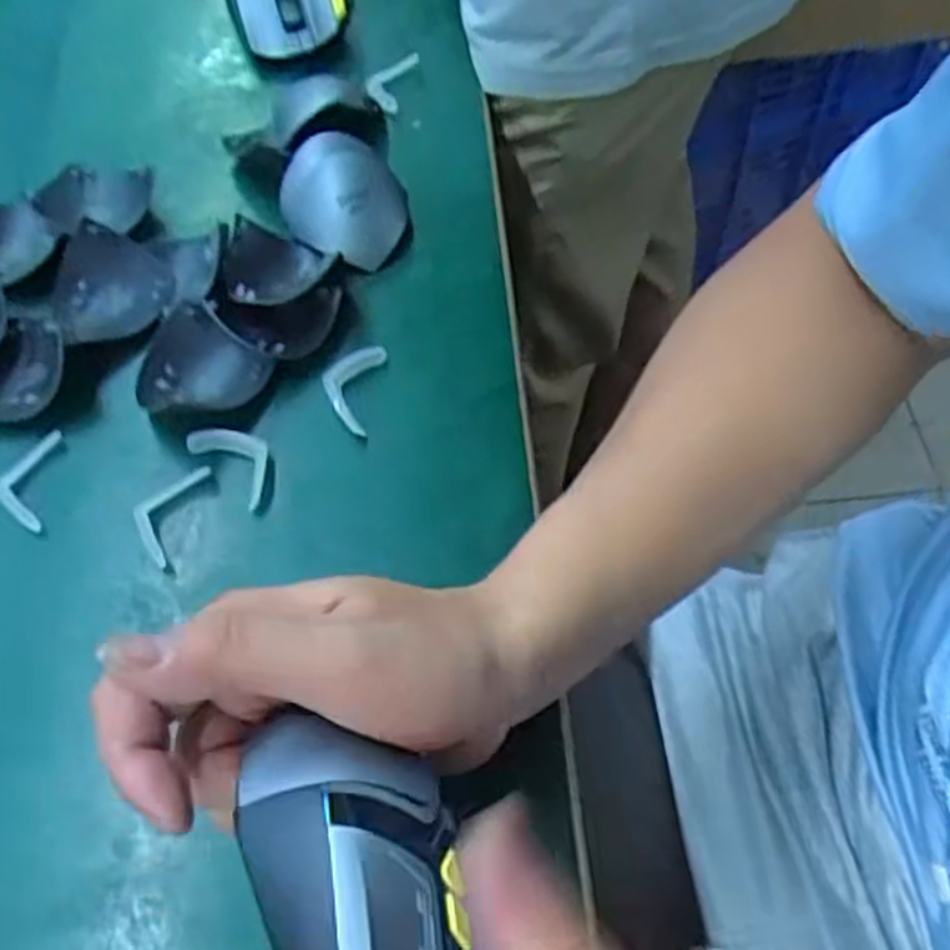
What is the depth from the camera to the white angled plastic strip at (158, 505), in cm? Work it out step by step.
Opposite edges: (208, 465), (161, 571)
Actual size parallel to the image plane ≈ 4.8 cm
Size in the image = sqrt((208 - 161)^2 + (571 - 465)^2) = 116 px
Focal length ≈ 920 px
Depth = focal length * actual size / size in the image = 920 * 4.8 / 116 = 38.1 cm
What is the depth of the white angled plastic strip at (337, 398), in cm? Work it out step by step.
Opposite edges: (379, 345), (355, 437)
Actual size parallel to the image plane ≈ 4.3 cm
Size in the image = sqrt((379 - 355)^2 + (437 - 345)^2) = 95 px
Depth = focal length * actual size / size in the image = 920 * 4.3 / 95 = 41.6 cm
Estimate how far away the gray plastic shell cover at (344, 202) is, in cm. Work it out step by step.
Opposite edges: (286, 167), (407, 228)
Actual size parallel to the image plane ≈ 6.9 cm
Size in the image = sqrt((407 - 286)^2 + (228 - 167)^2) = 136 px
Depth = focal length * actual size / size in the image = 920 * 6.9 / 136 = 46.7 cm
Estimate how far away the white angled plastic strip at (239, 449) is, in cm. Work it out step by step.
Opposite edges: (189, 434), (262, 505)
Actual size parallel to the image plane ≈ 4.4 cm
Size in the image = sqrt((262 - 189)^2 + (505 - 434)^2) = 102 px
Depth = focal length * actual size / size in the image = 920 * 4.4 / 102 = 39.7 cm
